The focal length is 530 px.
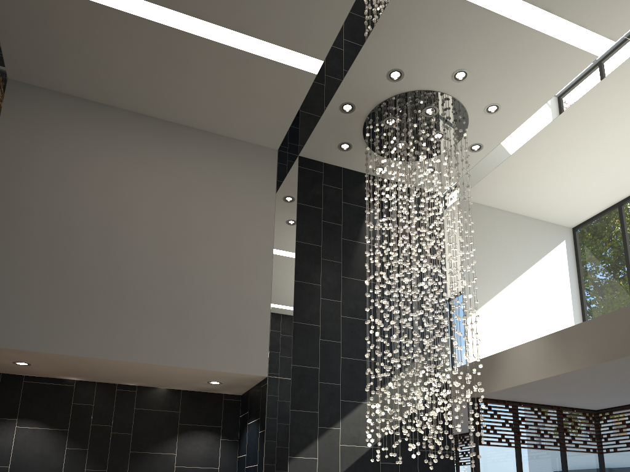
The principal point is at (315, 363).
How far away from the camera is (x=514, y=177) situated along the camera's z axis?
7.63m

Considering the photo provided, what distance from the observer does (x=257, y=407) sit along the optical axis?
6622mm

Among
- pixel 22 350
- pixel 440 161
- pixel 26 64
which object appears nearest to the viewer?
pixel 22 350

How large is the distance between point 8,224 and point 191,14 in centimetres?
286

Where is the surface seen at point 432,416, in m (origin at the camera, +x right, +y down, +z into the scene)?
(1.57, 0.72, 7.09)

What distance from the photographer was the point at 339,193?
7.36 m

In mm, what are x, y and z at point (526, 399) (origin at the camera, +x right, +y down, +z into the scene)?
(2959, 510, 7406)

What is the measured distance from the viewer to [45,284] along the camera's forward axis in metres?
5.66

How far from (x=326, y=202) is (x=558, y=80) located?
3.03 metres

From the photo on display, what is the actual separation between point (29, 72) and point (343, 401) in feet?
17.1

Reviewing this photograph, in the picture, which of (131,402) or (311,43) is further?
(131,402)

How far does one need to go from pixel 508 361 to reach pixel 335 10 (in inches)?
172

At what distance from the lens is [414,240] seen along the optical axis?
6.32 metres

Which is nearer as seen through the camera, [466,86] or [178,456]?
[466,86]

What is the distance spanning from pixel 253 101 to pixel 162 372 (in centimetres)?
339

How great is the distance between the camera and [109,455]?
670 centimetres

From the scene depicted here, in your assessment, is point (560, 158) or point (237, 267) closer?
point (237, 267)

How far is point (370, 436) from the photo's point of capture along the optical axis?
5589 mm

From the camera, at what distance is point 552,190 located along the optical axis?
792cm

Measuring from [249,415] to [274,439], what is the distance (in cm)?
86

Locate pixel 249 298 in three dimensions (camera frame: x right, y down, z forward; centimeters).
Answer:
(-80, -80, 650)

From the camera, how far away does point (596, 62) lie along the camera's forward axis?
5629 mm

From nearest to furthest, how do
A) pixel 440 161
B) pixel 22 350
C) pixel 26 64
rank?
pixel 22 350 < pixel 26 64 < pixel 440 161
